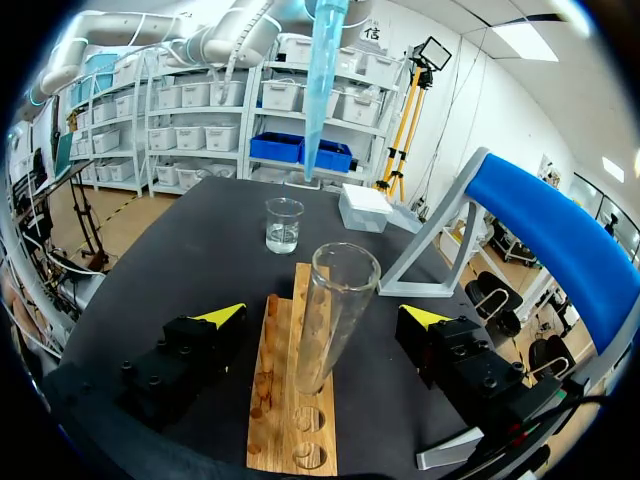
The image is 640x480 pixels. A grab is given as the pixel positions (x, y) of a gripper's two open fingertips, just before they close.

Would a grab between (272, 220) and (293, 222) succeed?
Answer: No

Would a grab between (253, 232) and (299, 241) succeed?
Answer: No

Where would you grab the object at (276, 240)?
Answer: [[258, 218], [307, 224]]

